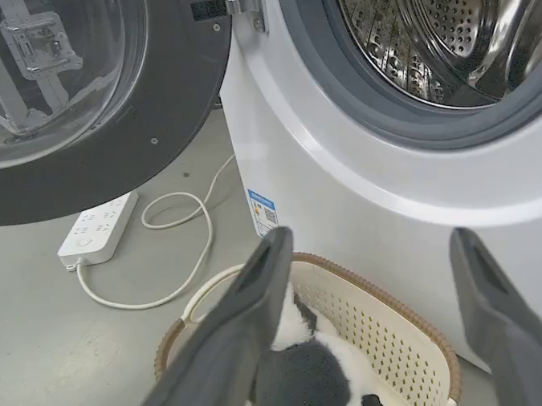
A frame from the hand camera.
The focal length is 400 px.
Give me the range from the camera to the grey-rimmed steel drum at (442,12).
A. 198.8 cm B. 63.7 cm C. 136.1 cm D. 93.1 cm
B
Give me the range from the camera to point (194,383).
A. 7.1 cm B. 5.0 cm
A
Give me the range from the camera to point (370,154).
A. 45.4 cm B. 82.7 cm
A
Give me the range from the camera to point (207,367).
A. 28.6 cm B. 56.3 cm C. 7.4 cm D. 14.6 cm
C
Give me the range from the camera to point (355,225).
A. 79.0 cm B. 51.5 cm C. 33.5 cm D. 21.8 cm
B
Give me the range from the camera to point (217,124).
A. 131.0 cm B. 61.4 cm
A
